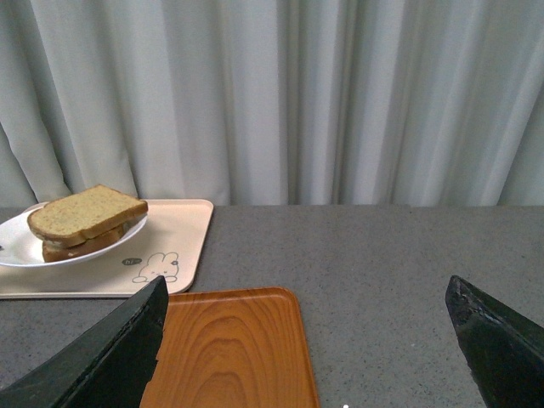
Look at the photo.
**Required end-effector translation to the wood-grain tray at (x=233, y=350)? Tell me briefly.**
Travel 5.6 centimetres to the left, 28.1 centimetres down and 18.9 centimetres forward.

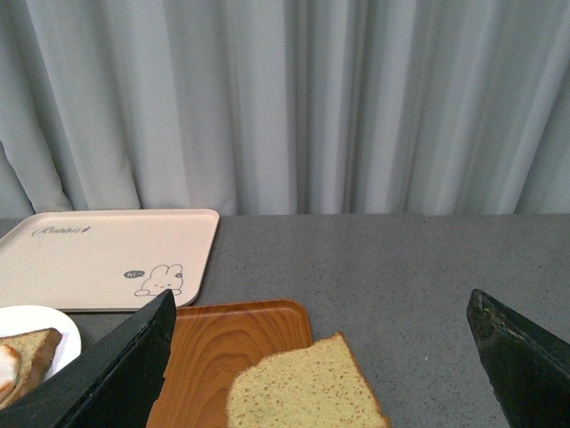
**Required end-effector translation to the wood-grain tray at (x=218, y=341)? Tell me briefly.**
Travel 9.2 centimetres to the left, 28.5 centimetres down and 23.1 centimetres forward.

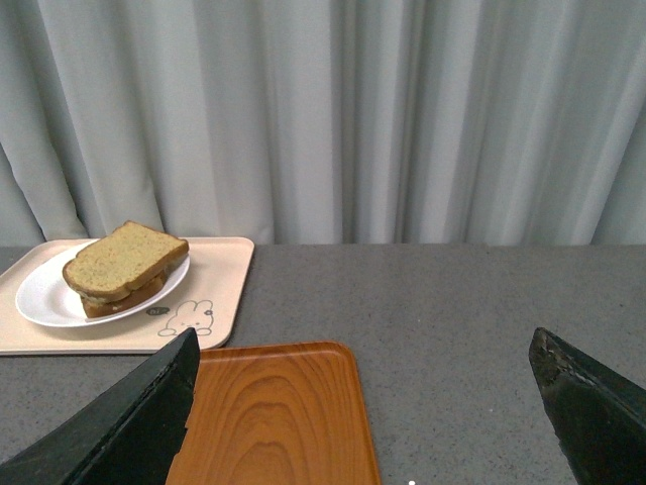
**Required end-effector translation to the wood-grain tray at (x=279, y=416)? Tell me briefly.**
Travel 5.4 centimetres to the left, 28.3 centimetres down and 19.0 centimetres forward.

